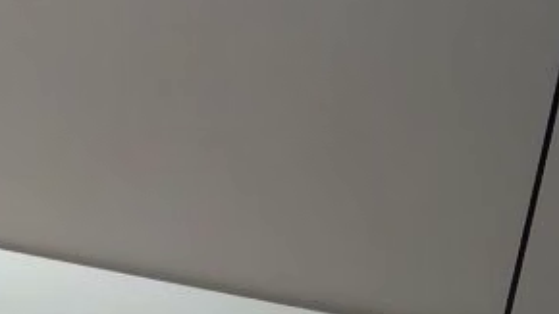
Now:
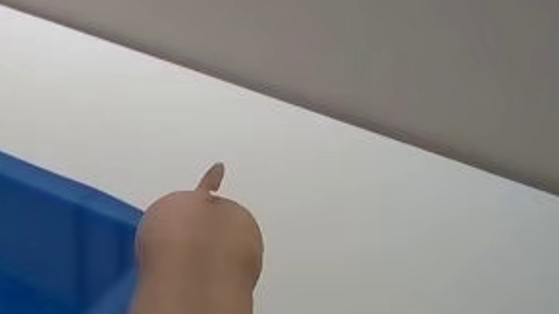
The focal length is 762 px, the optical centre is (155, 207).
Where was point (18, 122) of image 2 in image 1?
out of view
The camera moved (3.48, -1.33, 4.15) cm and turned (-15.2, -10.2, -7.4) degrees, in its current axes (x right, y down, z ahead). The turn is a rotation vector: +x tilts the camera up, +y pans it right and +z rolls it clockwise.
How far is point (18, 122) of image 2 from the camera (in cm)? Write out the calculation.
In image 1: out of view, so can't triangulate
Depth by eye ≈ 53.0 cm
